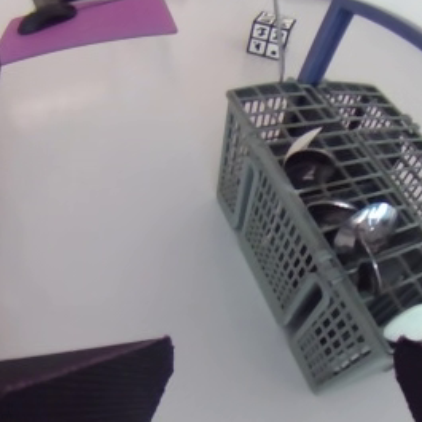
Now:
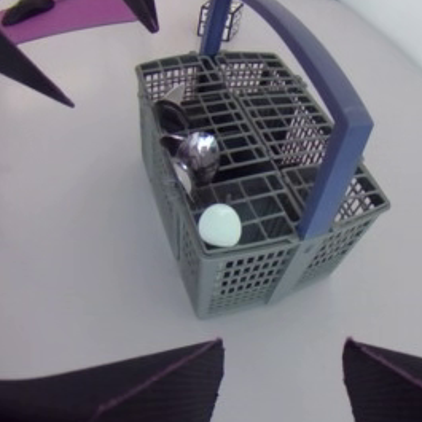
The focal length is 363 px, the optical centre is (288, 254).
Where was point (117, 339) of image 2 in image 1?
out of view
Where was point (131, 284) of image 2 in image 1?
[228, 360]
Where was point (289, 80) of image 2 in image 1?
[396, 120]
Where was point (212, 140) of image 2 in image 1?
[385, 210]
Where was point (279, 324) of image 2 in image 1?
[394, 390]
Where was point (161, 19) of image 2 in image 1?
[201, 33]
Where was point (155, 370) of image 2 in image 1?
on the gripper
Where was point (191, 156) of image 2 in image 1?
[364, 230]
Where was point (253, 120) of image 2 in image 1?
[388, 172]
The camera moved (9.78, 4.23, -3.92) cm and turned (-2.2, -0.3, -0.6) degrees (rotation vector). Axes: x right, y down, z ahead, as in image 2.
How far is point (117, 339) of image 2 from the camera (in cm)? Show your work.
In image 1: out of view, so can't triangulate
Depth by eye ≈ 27.9 cm
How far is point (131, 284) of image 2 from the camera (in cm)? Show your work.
In image 1: (228, 360)
Lens distortion: too large to triangulate
Depth by eye ≈ 30.7 cm
